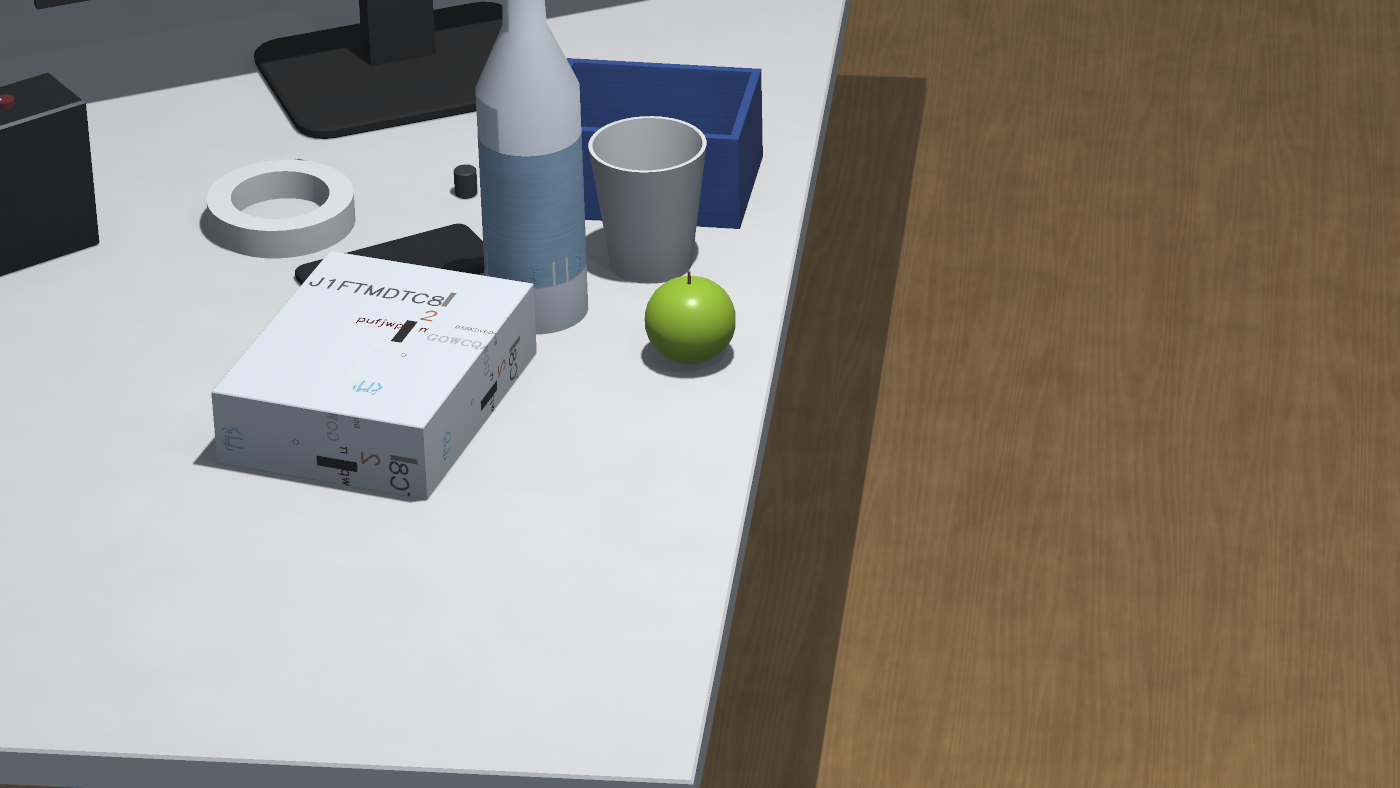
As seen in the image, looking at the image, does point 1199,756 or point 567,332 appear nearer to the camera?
point 567,332

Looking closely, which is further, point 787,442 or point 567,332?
point 787,442

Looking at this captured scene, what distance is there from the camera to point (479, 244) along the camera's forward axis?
3822 millimetres

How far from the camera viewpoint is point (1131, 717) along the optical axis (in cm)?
483.0

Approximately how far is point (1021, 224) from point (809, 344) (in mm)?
353

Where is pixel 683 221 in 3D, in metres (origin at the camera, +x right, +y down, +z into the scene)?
(-0.012, -0.129, 3.758)

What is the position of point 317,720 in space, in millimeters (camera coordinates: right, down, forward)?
(-251, 214, 3300)

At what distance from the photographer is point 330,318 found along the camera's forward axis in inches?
142.87

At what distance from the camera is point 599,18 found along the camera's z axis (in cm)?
416.0

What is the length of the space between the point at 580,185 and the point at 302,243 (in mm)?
259

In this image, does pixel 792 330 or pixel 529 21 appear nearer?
pixel 529 21

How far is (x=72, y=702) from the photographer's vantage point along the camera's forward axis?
332.4 cm

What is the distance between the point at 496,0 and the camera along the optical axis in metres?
4.193

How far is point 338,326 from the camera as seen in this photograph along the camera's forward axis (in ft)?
11.873

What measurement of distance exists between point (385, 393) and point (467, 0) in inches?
28.90

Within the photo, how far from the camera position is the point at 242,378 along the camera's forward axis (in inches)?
140.14

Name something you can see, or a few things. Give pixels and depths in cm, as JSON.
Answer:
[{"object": "box", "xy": [375, 374], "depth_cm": 356.0}]

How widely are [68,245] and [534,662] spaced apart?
0.675 m
